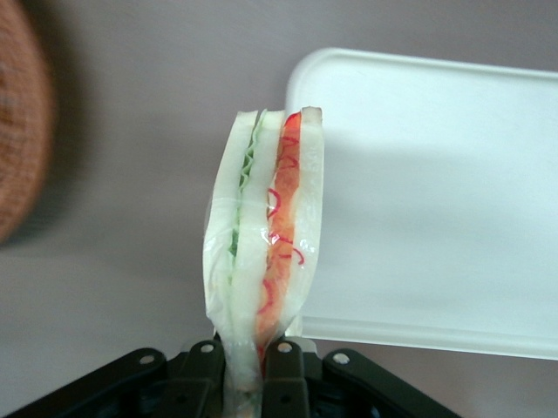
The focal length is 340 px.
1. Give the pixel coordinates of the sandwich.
column 264, row 235
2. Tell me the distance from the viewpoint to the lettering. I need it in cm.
Not in view.
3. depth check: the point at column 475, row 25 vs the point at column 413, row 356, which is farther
The point at column 413, row 356.
